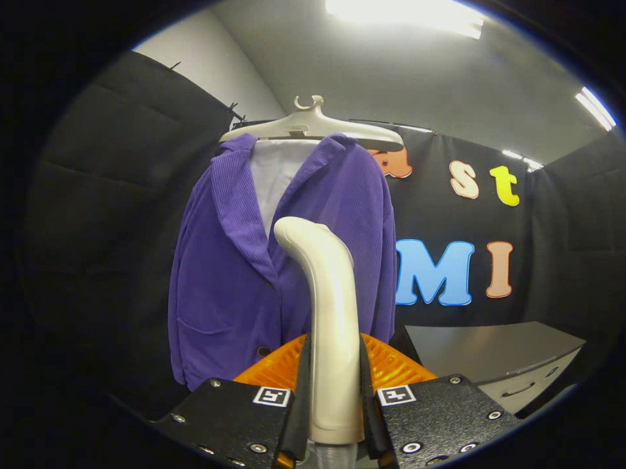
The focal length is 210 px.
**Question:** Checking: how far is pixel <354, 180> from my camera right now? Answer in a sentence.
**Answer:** Relative to the camera, pixel <354, 180> sits at a depth of 300 millimetres.

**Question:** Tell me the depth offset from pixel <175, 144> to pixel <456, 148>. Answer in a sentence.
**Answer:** With pixel <175, 144> set to zero depth, pixel <456, 148> sits at 148 millimetres.

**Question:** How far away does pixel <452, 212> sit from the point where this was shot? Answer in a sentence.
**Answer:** The range from the camera to pixel <452, 212> is 801 millimetres.

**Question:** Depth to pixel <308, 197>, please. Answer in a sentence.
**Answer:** Pixel <308, 197> appears at a camera distance of 298 millimetres.

